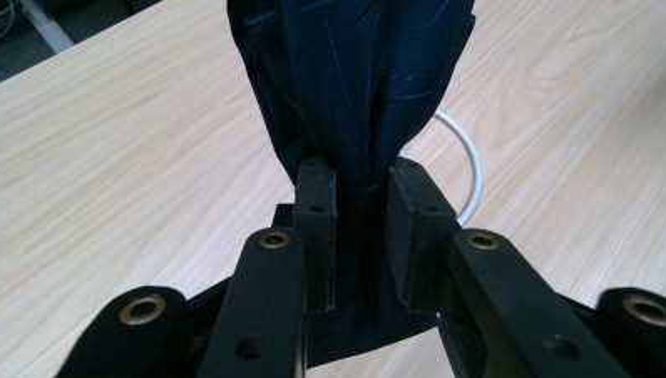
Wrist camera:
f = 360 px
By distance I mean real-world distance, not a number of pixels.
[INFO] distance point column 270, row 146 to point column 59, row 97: 19.5 cm
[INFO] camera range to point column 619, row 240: 24.4 cm
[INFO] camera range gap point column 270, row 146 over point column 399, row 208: 19.3 cm
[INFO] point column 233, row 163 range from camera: 27.8 cm
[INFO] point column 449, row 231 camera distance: 8.1 cm
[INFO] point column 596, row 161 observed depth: 27.5 cm
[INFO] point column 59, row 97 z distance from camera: 31.2 cm
